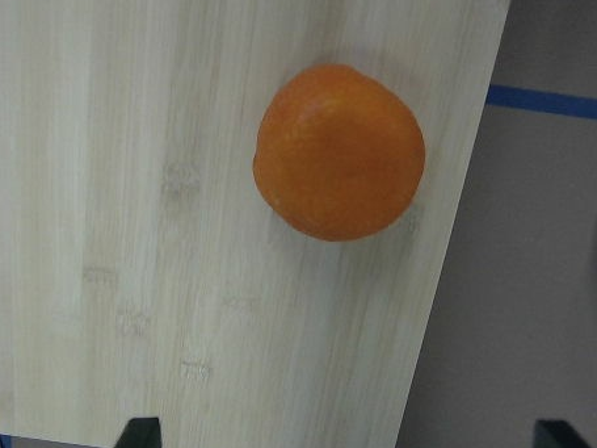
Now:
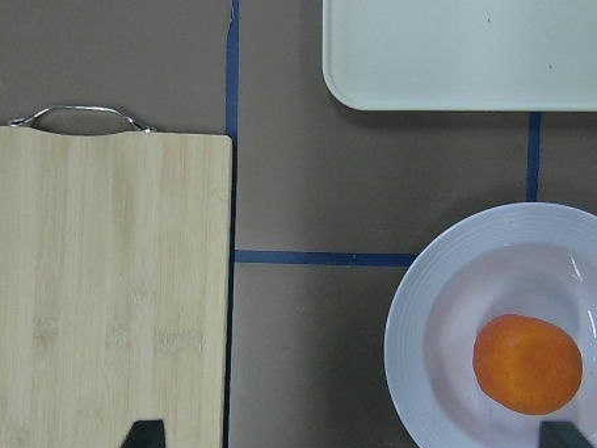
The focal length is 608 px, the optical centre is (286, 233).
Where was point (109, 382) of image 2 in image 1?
[272, 266]
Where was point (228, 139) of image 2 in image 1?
out of view
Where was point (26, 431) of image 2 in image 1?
[146, 318]
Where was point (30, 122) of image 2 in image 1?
out of view
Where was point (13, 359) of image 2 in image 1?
[129, 219]
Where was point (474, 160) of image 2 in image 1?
out of view
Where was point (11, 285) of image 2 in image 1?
[127, 106]
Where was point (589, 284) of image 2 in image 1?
out of view
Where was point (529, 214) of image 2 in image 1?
out of view
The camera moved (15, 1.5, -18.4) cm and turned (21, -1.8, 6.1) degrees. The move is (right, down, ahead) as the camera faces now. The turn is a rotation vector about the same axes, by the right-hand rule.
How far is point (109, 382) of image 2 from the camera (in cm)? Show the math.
Same point in image 1: (272, 266)
Lens distortion: small
Corrected for the turn = (272, 266) rotated by (-21, 1.8, -6.1) degrees = (308, 505)
Disparity in x = 308 - 109 = 199 px
Pixels from centre = 308 - 286 = 22 px
Depth = (focal length · move right - pixels from centre · move ahead) / disparity = (608 · 15 - 22 · (-18.4)) / 199 = (9120 - (-404.8)) / 199 = 9524.8 / 199 = 47.9 cm
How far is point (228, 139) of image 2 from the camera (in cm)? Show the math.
Same point in image 1: out of view, so can't triangulate
Depth by eye ≈ 47.9 cm
